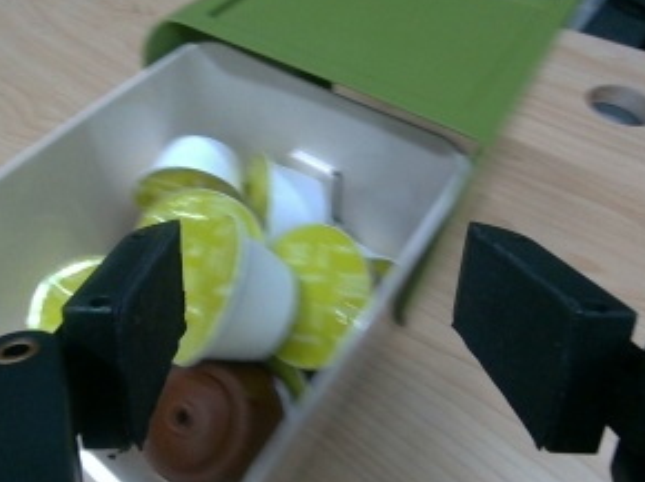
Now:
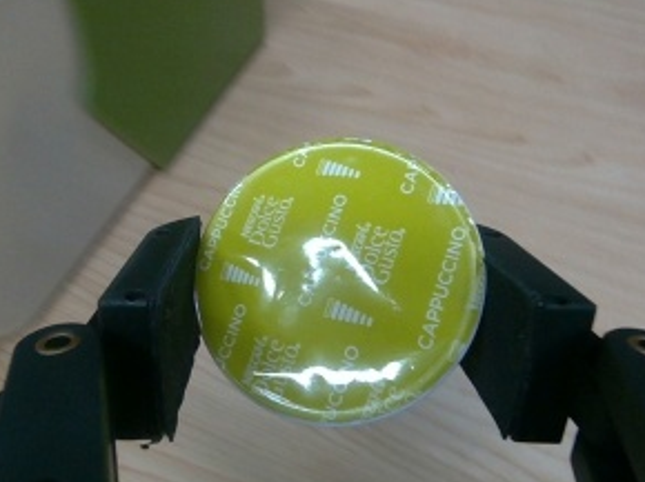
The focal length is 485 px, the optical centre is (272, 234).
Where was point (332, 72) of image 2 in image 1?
[556, 236]
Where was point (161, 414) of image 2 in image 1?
on the gripper
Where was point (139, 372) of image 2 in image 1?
on the gripper
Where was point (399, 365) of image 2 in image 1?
out of view
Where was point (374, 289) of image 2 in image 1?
out of view
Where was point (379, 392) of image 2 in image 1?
out of view
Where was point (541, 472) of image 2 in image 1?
out of view
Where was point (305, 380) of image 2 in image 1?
out of view
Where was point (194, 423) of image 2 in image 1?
out of view
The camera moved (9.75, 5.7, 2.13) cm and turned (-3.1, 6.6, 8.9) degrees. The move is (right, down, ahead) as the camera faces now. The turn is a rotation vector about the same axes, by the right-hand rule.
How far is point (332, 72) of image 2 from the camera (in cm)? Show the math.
In image 1: (556, 236)
Lens distortion: small
Corrected for the turn = (556, 236) rotated by (3.1, -6.6, -8.9) degrees = (482, 173)
Parallax in x = 482 - 332 = 150 px
Pixels from centre = 482 - 272 = 210 px
Depth = (focal length * move right - pixels from centre * move ahead) / parallax = (485 * 9.75 - 210 * 2.13) / 150 = (4728.75 - 447.3) / 150 = 4281.45 / 150 = 28.5 cm
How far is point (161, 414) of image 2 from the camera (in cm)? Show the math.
In image 1: it moves with the camera, so can't triangulate
Depth by eye ~ 7.3 cm
